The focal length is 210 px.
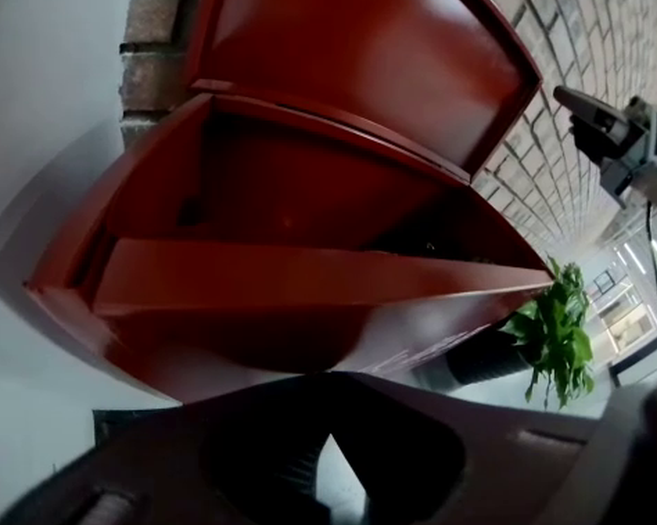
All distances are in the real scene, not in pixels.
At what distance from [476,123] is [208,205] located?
346mm

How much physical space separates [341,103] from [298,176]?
84 millimetres

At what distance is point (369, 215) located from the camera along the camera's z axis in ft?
0.902

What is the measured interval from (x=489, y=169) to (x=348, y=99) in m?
0.325

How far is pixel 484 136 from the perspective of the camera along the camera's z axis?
23.3cm

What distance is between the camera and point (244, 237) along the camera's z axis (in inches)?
9.40

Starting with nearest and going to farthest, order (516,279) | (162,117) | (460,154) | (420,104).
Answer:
(516,279) → (162,117) → (420,104) → (460,154)

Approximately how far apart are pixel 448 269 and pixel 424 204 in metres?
0.254

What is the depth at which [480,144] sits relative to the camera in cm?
24.2

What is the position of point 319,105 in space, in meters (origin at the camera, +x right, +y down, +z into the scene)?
(-0.008, -0.136, 0.158)

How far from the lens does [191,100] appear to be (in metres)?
0.101

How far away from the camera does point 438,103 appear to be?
0.198 meters

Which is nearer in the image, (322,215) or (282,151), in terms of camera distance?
(282,151)

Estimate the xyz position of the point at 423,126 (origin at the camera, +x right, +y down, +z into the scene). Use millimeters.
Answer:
(112, -164, 215)

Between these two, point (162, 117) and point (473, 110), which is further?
point (473, 110)

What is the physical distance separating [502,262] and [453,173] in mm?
131

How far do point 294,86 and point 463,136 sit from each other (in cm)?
22.6

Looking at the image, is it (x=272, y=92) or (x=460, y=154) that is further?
(x=460, y=154)

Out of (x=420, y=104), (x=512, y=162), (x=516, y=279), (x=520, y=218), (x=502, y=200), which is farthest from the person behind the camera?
(x=520, y=218)

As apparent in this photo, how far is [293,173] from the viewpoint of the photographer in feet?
0.661

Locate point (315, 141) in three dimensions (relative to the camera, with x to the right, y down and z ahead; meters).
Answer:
(-0.012, -0.114, 0.183)

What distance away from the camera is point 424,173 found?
0.241 m

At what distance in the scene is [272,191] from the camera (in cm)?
20.9
